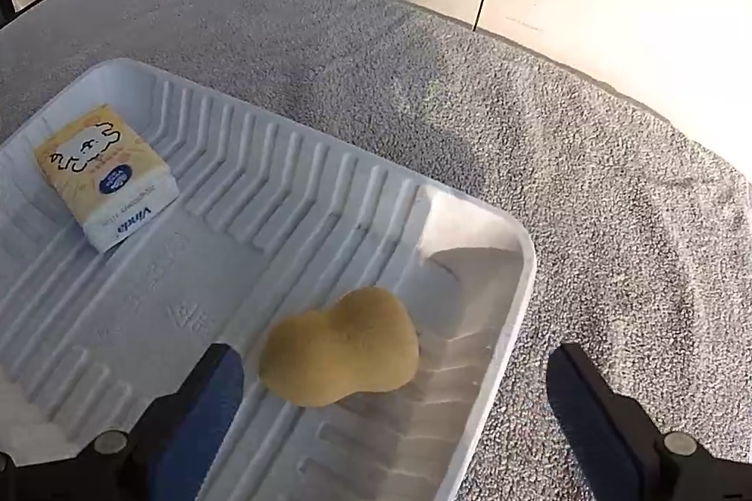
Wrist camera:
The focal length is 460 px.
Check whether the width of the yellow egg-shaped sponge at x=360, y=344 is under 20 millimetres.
Nope.
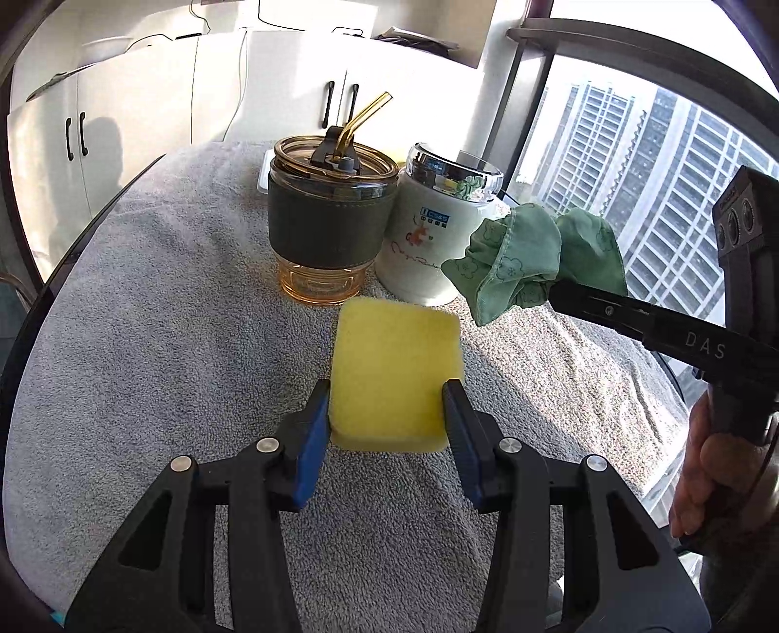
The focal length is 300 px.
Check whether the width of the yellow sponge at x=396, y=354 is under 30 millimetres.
Nope.
